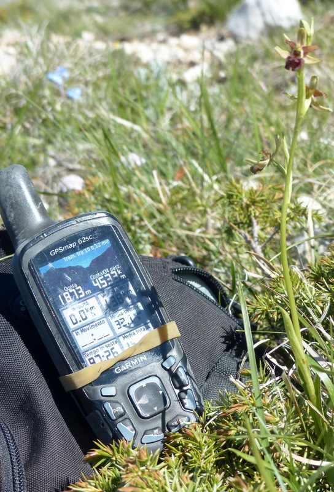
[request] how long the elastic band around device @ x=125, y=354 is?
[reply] 0.066 m
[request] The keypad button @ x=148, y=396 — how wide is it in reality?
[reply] 0.019 m
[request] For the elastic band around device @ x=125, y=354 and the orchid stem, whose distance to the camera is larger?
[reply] the elastic band around device
